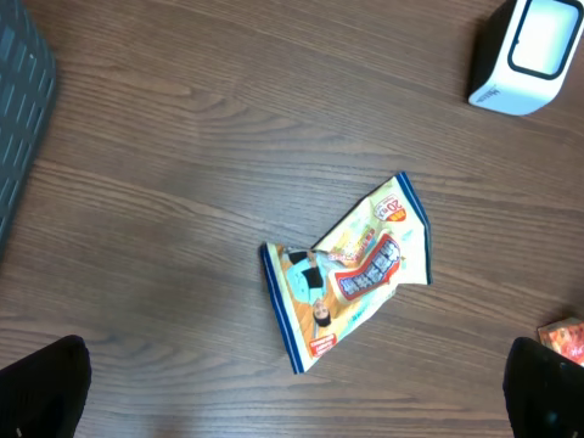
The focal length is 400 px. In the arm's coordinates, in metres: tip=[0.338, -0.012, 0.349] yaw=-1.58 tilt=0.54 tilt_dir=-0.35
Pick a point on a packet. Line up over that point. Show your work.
Packet: at (333, 280)
Where the gripper would land: (228, 266)
Offset right in the image ≈ 0.108 m
Offset up in the image ≈ -0.013 m
Image right, in the arm's axes = (cos(yaw), sin(yaw)) = (cos(-1.58), sin(-1.58)) = (-0.009, -1.000)
Image up, in the arm's axes = (-sin(yaw), cos(yaw)) = (1.000, -0.009)
Move = offset right * image right + offset up * image up = 0.108 * (-0.009, -1.000) + (-0.013) * (1.000, -0.009) = (-0.014, -0.108) m
Target = tip + move = (0.338, -0.012) + (-0.014, -0.108) = (0.324, -0.120) m
Length of the move = sqrt((-0.014)^2 + (-0.108)^2) = 0.109 m
Lined up already (within 0.02 m)? 0.109 >= 0.02, so no
